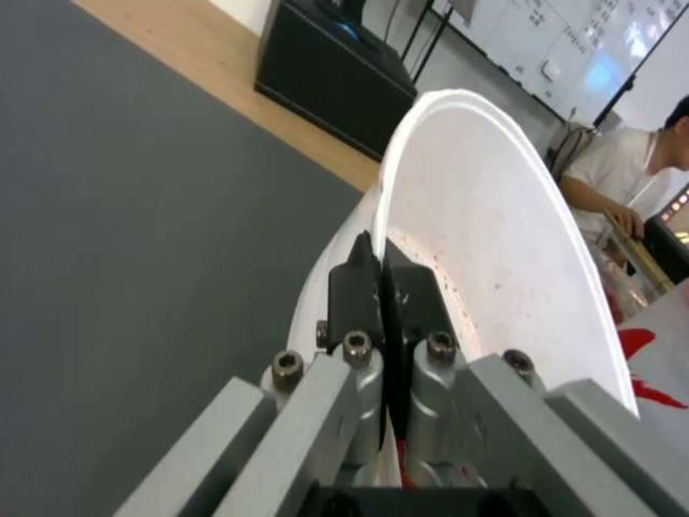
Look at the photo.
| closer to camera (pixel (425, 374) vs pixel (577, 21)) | pixel (425, 374) |
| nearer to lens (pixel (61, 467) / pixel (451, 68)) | pixel (61, 467) |
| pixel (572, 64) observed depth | 99.2 inches |
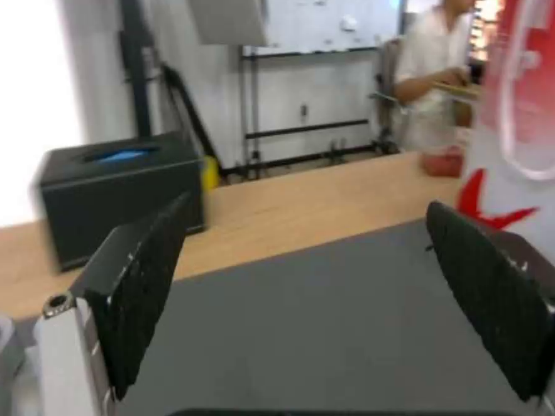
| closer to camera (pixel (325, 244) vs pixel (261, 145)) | pixel (325, 244) |
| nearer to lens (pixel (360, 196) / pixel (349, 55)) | pixel (360, 196) |
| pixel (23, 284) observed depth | 14.5 inches |
